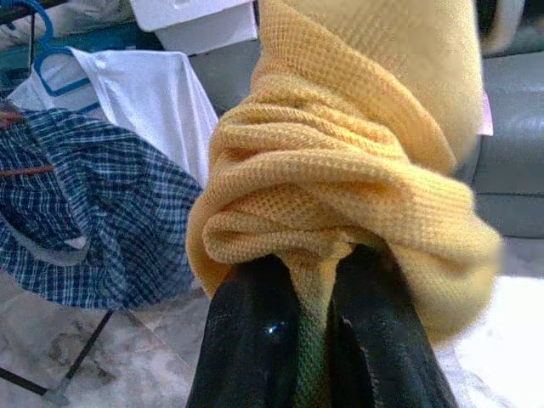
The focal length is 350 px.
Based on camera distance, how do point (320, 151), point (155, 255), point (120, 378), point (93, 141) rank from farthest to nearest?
point (120, 378) → point (155, 255) → point (93, 141) → point (320, 151)

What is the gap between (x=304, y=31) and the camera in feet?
0.230

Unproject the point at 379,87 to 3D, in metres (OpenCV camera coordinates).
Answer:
(0.022, -0.024, 0.069)

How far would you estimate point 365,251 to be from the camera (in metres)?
0.070

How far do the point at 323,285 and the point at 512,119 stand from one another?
96.1 centimetres

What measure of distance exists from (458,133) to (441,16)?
0.027 metres

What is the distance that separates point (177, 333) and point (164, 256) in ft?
1.637

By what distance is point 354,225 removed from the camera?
2.65 inches

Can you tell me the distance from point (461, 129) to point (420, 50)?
2.2cm

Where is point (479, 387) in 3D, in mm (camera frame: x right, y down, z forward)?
(478, 424, 783)

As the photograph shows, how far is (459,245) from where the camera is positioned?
0.064 metres

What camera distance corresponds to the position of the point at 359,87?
0.069 m

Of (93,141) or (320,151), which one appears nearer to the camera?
(320,151)

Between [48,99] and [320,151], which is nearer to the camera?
[320,151]

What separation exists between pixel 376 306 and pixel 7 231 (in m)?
0.642

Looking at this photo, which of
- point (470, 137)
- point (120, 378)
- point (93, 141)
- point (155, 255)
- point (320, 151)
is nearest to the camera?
point (320, 151)

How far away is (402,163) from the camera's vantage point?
0.070 meters

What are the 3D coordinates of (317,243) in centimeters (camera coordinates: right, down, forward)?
(0.8, 0.8, 6.5)

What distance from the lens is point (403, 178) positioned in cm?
6.1

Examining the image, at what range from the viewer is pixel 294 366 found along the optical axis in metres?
0.062

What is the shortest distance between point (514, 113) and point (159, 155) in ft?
2.745

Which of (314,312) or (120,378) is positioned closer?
(314,312)

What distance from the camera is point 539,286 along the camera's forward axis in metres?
0.917
